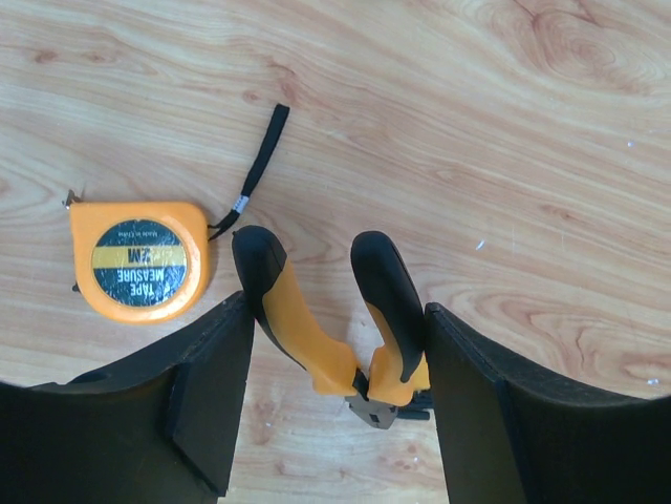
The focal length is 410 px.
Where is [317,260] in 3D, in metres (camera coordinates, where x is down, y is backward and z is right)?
(0.003, -0.226, -0.014)

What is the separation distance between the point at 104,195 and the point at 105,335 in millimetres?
70

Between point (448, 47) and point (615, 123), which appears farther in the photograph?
point (615, 123)

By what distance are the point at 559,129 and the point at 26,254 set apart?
0.305 metres

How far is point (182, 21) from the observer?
0.205m

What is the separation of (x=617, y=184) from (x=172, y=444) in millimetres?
296

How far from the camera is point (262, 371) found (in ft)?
0.732

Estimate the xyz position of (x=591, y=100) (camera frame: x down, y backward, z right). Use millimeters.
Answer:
(-99, -258, 159)

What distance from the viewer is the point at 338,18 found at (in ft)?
0.727

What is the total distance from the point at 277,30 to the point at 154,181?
0.334 ft

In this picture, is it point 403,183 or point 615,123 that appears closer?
point 403,183

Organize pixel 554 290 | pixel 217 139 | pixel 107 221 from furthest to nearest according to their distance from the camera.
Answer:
pixel 554 290 → pixel 217 139 → pixel 107 221

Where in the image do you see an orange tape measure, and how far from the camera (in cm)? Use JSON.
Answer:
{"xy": [139, 259], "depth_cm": 18.8}

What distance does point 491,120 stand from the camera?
0.244 m

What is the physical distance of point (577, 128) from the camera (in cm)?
25.7

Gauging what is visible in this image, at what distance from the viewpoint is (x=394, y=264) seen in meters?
0.119

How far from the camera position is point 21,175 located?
0.194 metres

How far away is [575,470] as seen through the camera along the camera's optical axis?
57 millimetres
